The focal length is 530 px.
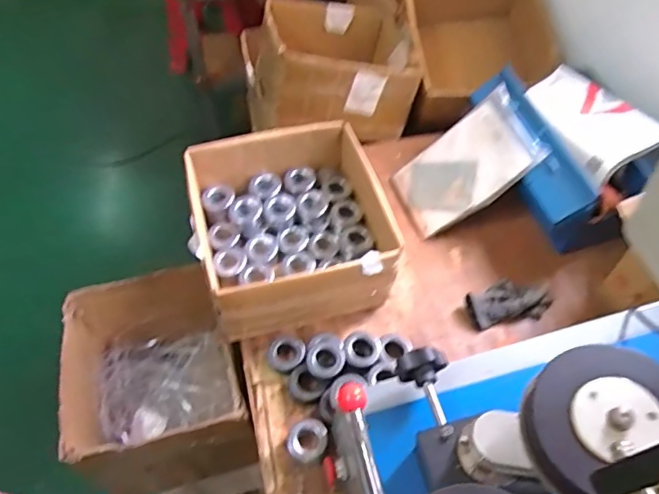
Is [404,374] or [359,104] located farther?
[359,104]

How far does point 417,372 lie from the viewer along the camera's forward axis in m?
0.64

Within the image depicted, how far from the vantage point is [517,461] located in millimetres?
514

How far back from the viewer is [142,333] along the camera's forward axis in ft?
3.66

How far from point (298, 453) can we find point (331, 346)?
171 mm

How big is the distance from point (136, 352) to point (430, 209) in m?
0.69

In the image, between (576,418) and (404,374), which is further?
(404,374)

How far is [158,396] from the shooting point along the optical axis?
1.06 m

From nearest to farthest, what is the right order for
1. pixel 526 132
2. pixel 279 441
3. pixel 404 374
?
1. pixel 404 374
2. pixel 279 441
3. pixel 526 132

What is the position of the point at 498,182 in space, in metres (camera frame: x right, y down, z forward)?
(0.320, -0.122, 1.001)

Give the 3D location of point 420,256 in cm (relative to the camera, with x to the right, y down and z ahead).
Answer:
(18.3, 2.0, 106.1)

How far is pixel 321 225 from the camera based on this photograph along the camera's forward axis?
3.371 ft

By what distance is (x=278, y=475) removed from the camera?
0.81m

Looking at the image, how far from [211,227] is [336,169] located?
0.922 ft

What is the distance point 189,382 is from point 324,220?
0.43m

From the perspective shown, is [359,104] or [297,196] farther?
[359,104]

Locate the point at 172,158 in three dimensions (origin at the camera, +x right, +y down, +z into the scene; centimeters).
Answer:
(-62.3, -35.1, 209.9)

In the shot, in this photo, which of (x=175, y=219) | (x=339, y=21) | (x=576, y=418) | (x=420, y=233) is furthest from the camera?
(x=175, y=219)

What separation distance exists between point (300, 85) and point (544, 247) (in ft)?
2.01

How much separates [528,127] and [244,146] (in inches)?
20.89

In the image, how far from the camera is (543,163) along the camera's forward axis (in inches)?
37.58

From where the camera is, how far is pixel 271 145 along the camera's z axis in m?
1.02

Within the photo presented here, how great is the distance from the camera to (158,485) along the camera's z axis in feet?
3.48
